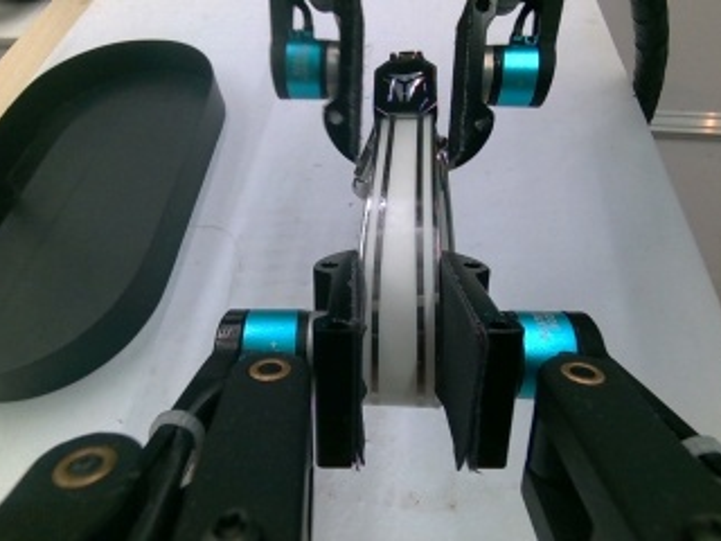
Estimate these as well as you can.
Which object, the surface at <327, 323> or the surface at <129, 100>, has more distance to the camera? the surface at <129, 100>
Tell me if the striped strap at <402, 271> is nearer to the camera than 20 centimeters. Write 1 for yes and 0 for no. 1
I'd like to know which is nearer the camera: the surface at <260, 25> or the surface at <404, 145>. the surface at <404, 145>
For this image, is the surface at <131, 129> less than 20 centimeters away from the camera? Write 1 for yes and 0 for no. 0
